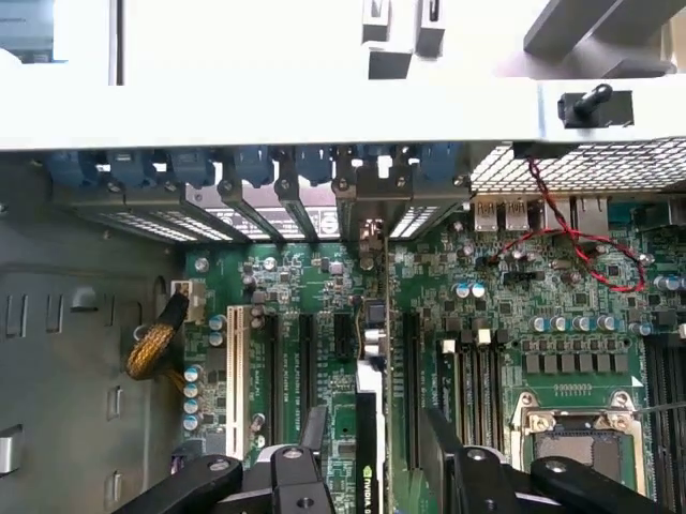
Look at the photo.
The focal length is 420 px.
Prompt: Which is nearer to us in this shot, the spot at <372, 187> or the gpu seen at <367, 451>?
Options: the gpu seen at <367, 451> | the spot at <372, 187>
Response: the spot at <372, 187>

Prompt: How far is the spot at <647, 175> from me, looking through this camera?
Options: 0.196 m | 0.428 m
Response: 0.196 m

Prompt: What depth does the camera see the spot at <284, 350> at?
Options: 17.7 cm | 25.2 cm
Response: 25.2 cm

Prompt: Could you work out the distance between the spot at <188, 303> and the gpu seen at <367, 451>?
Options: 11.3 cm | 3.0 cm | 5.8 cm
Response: 11.3 cm

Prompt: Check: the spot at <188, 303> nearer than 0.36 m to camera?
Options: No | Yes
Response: Yes

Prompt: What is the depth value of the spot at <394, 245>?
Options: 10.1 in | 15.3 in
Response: 10.1 in

